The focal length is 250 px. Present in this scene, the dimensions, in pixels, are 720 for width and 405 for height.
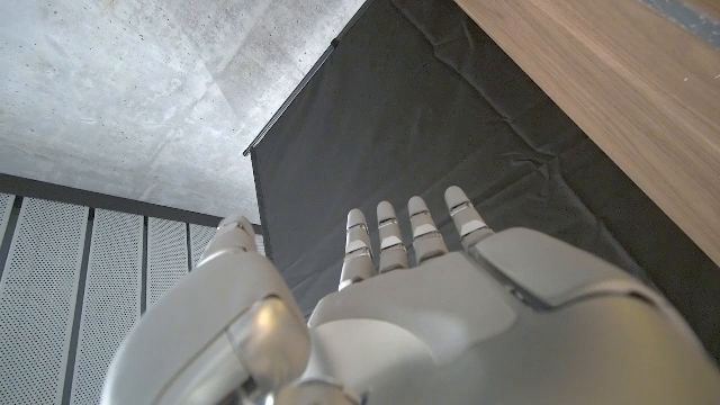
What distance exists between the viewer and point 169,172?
1.21 metres

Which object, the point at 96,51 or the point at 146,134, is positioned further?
the point at 146,134

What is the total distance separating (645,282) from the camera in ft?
1.20

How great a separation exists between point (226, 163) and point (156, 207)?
0.46 metres

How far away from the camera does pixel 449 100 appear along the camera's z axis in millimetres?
610

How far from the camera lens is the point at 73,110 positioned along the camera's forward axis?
2.874ft

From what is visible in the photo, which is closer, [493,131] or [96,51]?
[493,131]

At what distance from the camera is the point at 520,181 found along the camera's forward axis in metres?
0.48

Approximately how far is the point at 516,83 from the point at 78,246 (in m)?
1.58

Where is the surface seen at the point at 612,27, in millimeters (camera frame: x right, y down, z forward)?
(292, -189, 284)

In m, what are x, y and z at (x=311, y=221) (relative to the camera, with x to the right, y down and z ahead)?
(-0.137, 0.035, 0.783)

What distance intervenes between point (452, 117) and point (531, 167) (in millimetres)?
200

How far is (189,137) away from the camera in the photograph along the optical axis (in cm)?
110.2

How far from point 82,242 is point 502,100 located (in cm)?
155.4

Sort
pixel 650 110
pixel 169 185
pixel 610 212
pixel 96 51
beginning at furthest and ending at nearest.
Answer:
pixel 169 185 → pixel 96 51 → pixel 610 212 → pixel 650 110

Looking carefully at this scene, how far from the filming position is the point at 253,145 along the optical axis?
1.11 m

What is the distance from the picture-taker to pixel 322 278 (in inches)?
27.45

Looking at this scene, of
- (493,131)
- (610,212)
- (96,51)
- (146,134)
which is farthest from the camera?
(146,134)

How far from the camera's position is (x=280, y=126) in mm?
1025

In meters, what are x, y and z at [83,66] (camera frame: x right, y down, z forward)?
(-0.856, -0.413, 0.792)

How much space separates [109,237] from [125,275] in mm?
177

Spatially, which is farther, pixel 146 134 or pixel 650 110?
pixel 146 134

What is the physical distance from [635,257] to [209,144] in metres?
1.39
